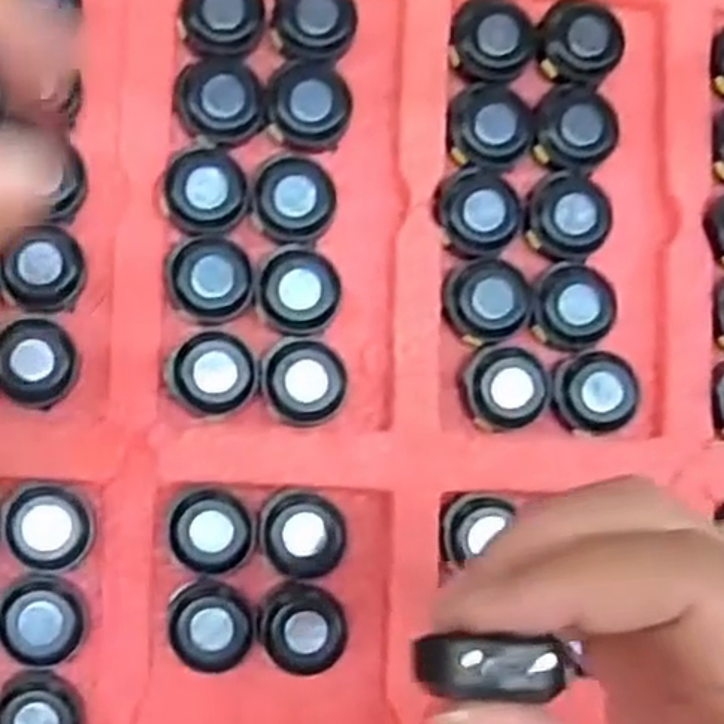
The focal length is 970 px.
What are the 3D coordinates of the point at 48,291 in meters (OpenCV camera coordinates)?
(-0.105, -0.023, 0.313)

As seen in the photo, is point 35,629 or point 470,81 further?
point 470,81

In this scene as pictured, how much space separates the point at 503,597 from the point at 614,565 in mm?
21

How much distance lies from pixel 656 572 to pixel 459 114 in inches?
8.37

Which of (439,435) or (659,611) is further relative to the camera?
(439,435)

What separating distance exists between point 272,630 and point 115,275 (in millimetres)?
132

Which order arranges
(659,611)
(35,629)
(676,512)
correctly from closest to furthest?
(659,611) < (676,512) < (35,629)

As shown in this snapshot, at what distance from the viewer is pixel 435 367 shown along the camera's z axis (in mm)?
338

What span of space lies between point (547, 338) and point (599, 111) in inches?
3.27

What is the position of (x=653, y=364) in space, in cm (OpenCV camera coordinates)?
(10.2, 0.3, 36.6)

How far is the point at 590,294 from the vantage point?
35.1cm

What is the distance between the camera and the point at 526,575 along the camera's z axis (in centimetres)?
18.5

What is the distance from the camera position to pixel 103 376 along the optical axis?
32.2cm

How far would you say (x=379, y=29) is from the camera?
36.1 centimetres

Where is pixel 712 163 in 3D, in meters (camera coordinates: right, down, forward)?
(0.123, -0.069, 0.376)

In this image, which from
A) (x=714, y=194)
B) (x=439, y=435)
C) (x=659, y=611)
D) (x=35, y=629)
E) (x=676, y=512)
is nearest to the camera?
(x=659, y=611)

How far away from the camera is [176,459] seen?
316 millimetres

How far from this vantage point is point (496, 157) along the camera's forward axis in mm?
353

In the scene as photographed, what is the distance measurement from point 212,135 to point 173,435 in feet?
0.34

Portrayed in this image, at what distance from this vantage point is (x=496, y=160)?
1.159 ft

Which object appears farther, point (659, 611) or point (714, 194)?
point (714, 194)

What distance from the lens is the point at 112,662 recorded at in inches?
12.12

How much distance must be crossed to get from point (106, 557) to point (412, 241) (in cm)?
15.1
